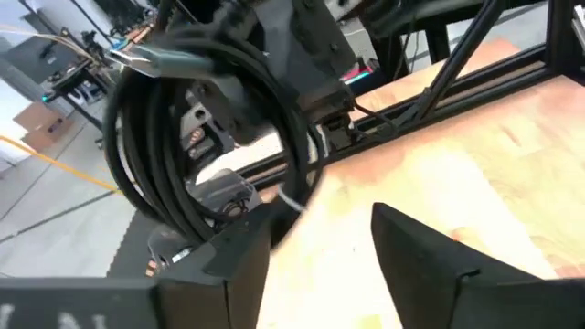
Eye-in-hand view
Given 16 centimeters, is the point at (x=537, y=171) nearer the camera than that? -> no
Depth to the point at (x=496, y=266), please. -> Around 6.1 centimeters.
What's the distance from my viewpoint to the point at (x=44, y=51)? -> I'd say 351.7 centimeters.
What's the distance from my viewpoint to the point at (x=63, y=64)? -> Roughly 366.5 centimeters.
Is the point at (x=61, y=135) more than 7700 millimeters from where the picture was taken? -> no
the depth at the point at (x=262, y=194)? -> Roughly 57.9 centimeters.
